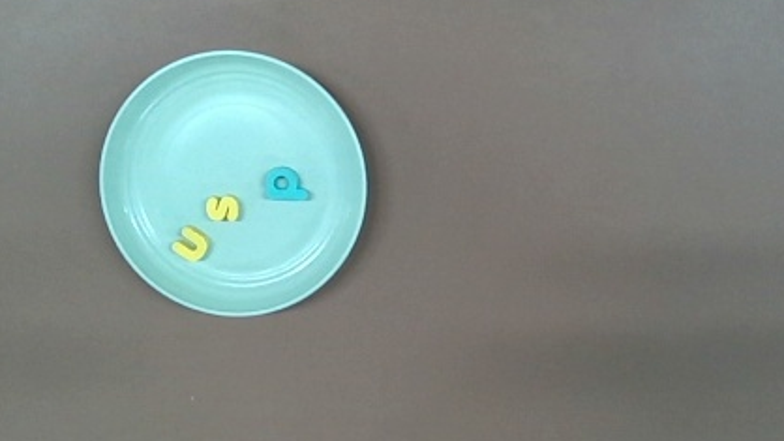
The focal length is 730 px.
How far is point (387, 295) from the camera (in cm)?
57.8
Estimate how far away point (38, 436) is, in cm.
60.3
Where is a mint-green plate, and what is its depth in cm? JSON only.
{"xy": [224, 117], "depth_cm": 54.8}
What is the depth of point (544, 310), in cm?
57.9
